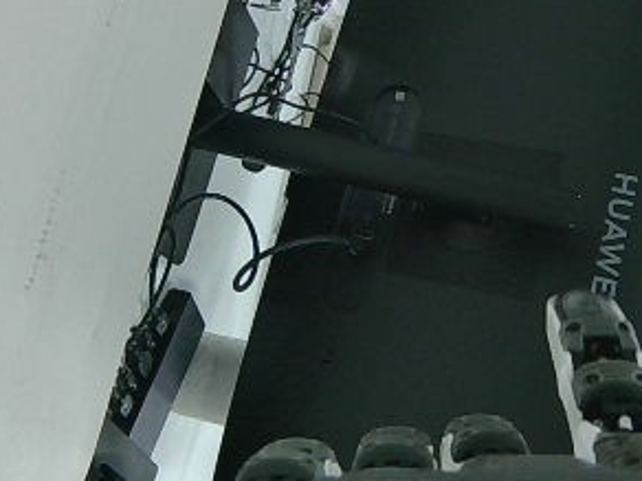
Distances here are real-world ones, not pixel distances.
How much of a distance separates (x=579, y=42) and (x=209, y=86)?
283 millimetres

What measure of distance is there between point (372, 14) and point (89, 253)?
14.69 inches

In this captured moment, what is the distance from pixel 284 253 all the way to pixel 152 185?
0.191m

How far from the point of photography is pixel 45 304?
0.533 metres

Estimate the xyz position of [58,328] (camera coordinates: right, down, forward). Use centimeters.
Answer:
(-13.7, 4.6, 55.0)

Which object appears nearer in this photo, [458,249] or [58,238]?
[58,238]

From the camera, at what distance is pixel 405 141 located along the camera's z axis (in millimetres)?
773

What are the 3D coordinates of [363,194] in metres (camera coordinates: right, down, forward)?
(0.033, -0.035, 0.779)

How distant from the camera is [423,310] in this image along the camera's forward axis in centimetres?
73.8

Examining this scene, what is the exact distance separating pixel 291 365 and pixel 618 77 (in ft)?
1.068

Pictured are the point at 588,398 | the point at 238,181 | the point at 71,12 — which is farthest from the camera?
the point at 238,181

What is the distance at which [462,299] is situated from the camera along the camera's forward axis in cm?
73.0

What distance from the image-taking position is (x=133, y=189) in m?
0.595

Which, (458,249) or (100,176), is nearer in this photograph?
(100,176)

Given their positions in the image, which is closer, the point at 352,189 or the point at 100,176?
the point at 100,176

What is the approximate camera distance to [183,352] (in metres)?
0.847

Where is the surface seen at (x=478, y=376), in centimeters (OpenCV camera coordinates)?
(11.0, 9.5, 71.0)

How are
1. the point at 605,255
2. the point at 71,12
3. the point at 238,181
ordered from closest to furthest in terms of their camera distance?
the point at 71,12
the point at 605,255
the point at 238,181

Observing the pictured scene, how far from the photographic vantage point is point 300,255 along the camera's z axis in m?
0.782

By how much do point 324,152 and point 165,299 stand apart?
0.589ft

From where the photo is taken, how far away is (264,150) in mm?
755

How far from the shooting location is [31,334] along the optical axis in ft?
1.734

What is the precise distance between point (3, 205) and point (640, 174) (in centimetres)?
44.4
